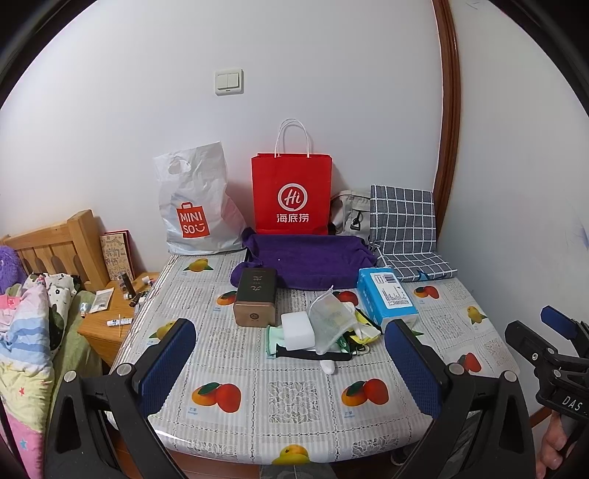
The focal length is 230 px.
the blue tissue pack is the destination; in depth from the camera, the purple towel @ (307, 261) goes closer
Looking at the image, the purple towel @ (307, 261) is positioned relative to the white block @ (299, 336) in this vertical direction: up.
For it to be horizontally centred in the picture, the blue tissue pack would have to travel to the left.
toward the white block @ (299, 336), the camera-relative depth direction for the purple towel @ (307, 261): closer
